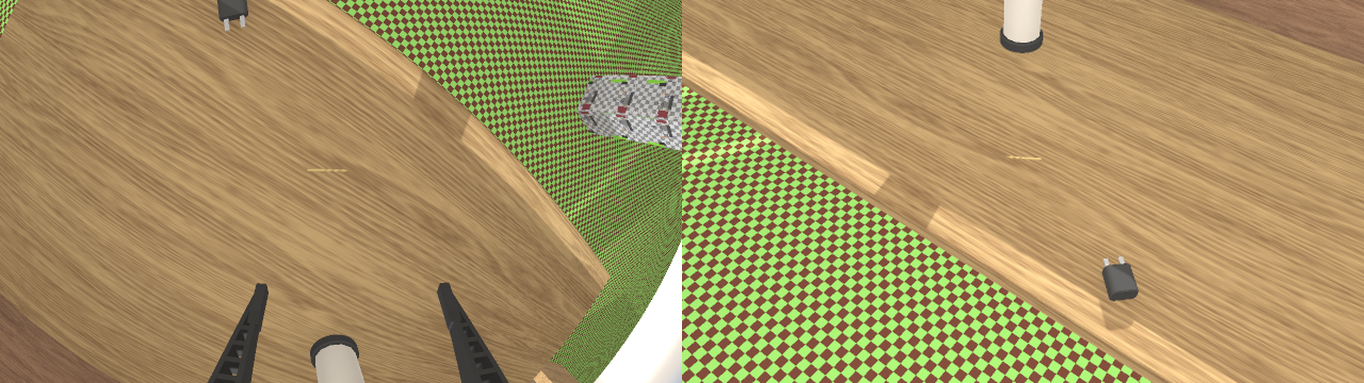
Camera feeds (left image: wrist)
gripper approach distance the plug: 31 centimeters
the drill bit L/R of the fingertips: left
forward fingertip travel left to the drill bit: 29 centimeters
horizontal and vertical TCP correction for the plug: left: 14 centimeters, up: 15 centimeters
